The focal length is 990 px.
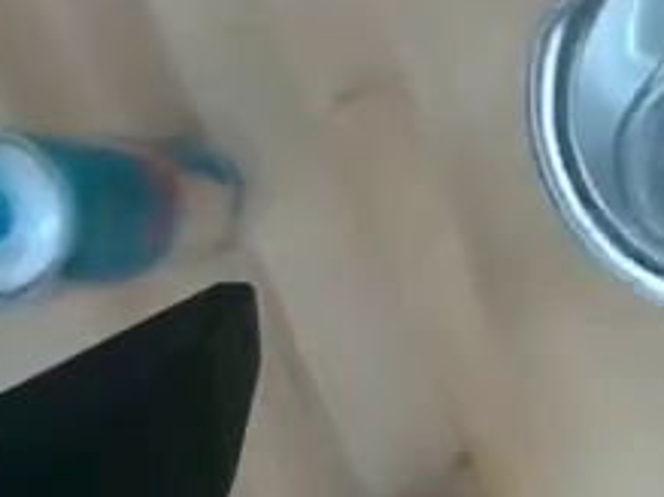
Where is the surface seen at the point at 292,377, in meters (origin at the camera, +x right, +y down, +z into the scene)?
(-0.014, 0.052, 0.421)

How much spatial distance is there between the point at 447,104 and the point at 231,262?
0.20 metres

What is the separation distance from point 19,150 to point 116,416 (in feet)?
0.76

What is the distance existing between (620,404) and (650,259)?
0.13m

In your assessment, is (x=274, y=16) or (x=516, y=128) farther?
(x=274, y=16)

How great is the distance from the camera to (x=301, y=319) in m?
0.42

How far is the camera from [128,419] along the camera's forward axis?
0.280ft

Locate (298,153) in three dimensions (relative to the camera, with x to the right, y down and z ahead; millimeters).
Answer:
(-12, -40, 414)

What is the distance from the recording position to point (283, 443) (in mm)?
424

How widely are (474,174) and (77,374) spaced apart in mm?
171

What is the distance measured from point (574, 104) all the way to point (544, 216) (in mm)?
125

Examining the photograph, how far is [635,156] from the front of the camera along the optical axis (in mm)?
118

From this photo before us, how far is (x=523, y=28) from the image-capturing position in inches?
9.48

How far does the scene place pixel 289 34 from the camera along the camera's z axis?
412mm

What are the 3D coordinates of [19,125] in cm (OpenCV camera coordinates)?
(-12.9, -5.3, 45.0)

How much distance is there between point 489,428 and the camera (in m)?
0.40

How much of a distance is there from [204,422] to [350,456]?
0.33 m

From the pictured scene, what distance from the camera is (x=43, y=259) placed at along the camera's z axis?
0.30 m

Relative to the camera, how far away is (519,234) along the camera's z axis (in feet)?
0.80
